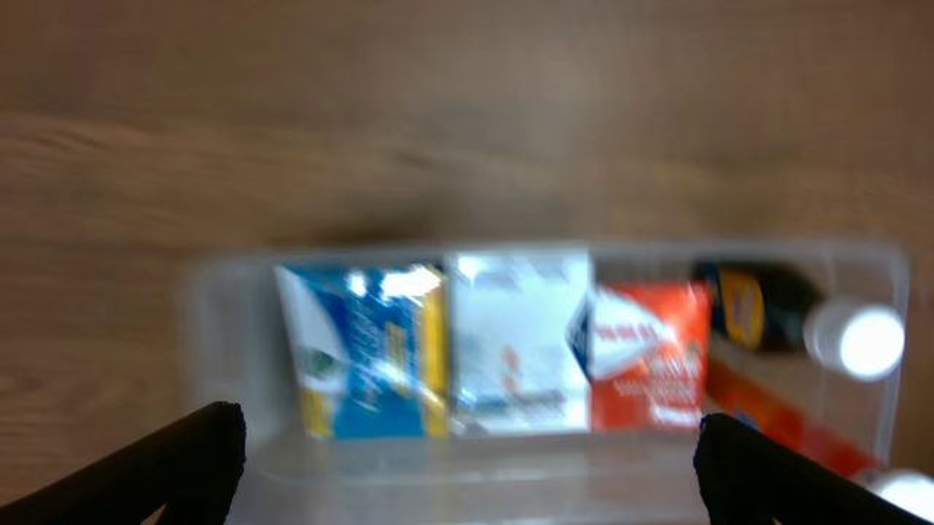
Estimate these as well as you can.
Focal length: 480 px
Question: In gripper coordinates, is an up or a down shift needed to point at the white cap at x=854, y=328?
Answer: Down

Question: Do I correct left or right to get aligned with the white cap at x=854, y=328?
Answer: Right

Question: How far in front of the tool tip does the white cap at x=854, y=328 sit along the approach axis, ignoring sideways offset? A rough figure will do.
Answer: Around 0.09 m

